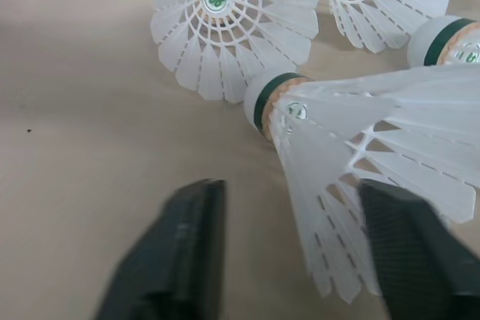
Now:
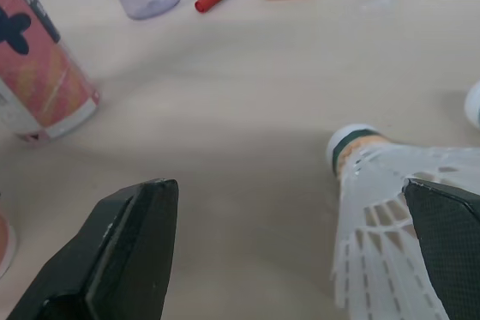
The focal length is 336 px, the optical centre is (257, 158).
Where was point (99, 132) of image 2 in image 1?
[1, 3]
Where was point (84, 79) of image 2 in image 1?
out of view
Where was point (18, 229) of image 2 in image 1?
out of view
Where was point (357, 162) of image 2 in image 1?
moved
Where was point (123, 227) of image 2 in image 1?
on the gripper
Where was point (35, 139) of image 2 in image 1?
out of view
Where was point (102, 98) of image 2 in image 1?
out of view
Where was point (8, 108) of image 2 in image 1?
out of view
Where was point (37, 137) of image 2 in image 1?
out of view
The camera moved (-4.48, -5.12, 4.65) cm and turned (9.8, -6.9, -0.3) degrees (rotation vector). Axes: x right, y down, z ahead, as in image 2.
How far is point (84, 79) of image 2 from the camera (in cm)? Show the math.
Match in image 1: out of view, so can't triangulate
Depth ≈ 23.9 cm
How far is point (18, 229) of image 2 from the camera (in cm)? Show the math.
Match in image 1: out of view, so can't triangulate
Depth ≈ 17.9 cm
